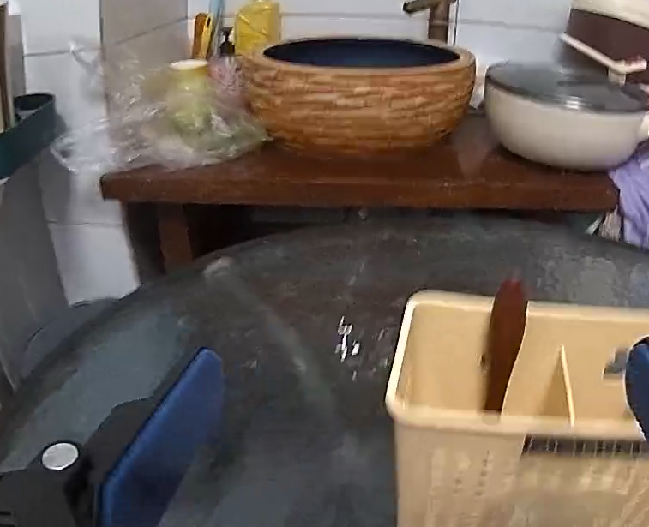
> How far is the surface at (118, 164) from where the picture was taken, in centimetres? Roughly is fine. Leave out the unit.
76
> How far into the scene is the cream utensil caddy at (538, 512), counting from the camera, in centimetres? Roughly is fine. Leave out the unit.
19
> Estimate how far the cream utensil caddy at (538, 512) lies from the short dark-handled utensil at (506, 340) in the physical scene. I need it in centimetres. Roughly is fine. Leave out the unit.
8
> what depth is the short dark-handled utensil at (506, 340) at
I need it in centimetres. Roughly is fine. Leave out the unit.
21
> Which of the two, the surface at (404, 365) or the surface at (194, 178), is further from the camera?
surface at (194, 178)
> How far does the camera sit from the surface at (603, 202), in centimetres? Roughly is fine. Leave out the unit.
70
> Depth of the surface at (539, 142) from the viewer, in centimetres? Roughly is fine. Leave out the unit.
72
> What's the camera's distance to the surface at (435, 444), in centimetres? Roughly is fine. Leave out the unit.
18
